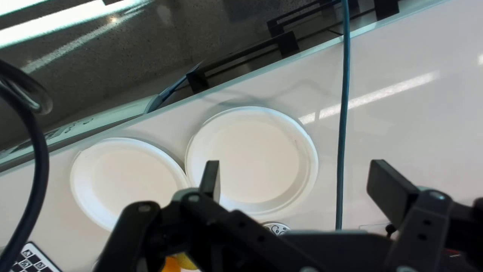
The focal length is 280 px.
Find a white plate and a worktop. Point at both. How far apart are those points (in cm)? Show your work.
White plate: pixel (252, 158), depth ≈ 47.9 cm
Worktop: pixel (415, 132), depth ≈ 43.9 cm
Gap in the image plane ≈ 26.1 cm
Depth gap = 47.9 - 43.9 = 4.0 cm
Distance = √(gap in the image plane² + depth gap²) = √(26.1² + 4.0²) = 26.4 cm
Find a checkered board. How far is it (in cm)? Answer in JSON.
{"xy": [31, 260], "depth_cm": 61.4}
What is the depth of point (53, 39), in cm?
151.3
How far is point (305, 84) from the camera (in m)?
0.420
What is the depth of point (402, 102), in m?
0.420
